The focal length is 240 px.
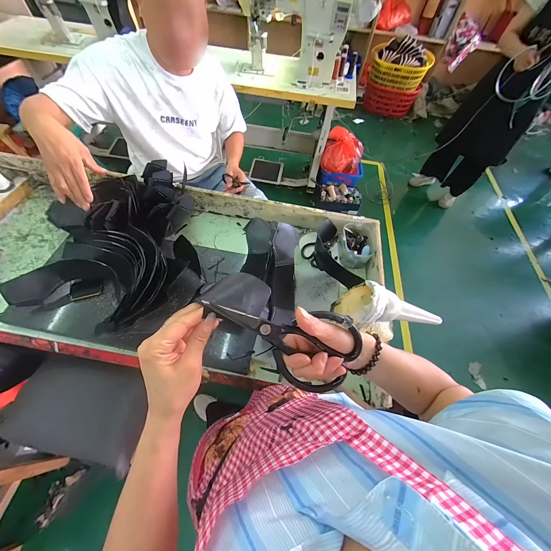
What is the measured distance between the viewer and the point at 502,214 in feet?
6.05

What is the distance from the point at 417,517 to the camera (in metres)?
0.15

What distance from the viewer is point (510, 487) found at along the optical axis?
0.564ft

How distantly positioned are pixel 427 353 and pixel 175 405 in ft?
5.91

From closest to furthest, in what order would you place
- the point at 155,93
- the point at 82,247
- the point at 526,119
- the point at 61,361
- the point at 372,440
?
the point at 372,440
the point at 82,247
the point at 61,361
the point at 155,93
the point at 526,119

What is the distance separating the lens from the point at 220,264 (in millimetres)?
714

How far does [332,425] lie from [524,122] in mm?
1751

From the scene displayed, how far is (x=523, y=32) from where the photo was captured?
1119 millimetres

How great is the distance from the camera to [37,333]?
0.60m

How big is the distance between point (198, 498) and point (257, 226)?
0.62m

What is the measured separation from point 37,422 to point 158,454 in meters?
0.67

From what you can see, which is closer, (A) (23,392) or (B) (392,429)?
(B) (392,429)

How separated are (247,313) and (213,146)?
1.08m

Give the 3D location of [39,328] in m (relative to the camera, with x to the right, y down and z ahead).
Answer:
(-0.596, 0.134, 0.603)

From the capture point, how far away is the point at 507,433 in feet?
0.71

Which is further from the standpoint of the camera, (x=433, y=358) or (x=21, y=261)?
(x=433, y=358)

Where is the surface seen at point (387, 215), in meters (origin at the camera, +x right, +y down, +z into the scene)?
(0.878, -0.471, 1.870)

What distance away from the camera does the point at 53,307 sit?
0.63 m

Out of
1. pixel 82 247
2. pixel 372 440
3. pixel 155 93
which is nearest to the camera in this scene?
pixel 372 440

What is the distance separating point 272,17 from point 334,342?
1.66m

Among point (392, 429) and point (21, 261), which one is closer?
point (392, 429)

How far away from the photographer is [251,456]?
1.035ft

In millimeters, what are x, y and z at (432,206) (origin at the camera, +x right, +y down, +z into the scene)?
(1392, -613, 2120)
